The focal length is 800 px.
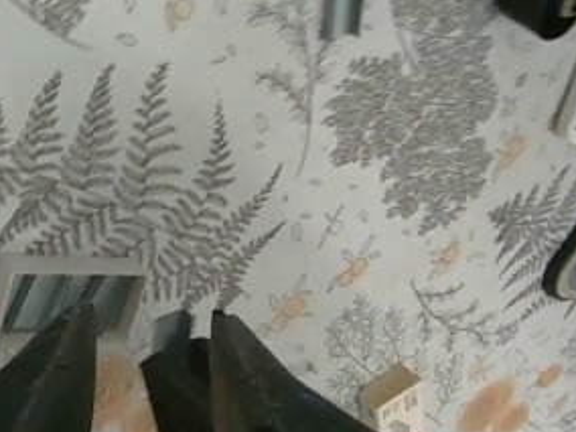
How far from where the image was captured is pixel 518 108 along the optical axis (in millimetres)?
385

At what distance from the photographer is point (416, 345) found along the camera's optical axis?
43.8cm

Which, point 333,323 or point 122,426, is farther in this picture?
point 333,323

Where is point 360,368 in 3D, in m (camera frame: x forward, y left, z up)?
(0.418, -0.036, -0.078)

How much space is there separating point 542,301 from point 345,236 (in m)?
0.183

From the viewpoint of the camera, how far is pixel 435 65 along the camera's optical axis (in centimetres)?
33.9

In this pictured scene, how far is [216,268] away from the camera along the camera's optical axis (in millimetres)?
323

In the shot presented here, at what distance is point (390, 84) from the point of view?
0.329 metres

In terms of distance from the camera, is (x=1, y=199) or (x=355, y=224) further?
(x=355, y=224)

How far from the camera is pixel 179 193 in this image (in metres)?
0.293

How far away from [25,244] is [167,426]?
78 millimetres

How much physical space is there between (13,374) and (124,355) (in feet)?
0.721

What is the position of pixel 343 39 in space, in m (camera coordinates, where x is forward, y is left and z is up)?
(0.303, -0.020, 0.065)

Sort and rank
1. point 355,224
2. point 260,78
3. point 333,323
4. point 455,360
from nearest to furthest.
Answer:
point 260,78 → point 355,224 → point 333,323 → point 455,360

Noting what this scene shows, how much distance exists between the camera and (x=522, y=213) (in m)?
0.432

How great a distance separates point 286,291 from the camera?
35.6 centimetres

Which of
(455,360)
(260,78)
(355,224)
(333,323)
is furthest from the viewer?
(455,360)

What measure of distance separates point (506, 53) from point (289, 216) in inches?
4.68

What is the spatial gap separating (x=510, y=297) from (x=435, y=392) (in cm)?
6.9

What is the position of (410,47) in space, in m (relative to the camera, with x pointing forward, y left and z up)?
(0.325, -0.047, 0.066)

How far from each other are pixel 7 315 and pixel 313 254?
0.141 m

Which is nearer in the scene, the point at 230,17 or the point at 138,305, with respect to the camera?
the point at 230,17

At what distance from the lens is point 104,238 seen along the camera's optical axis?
28.3 centimetres
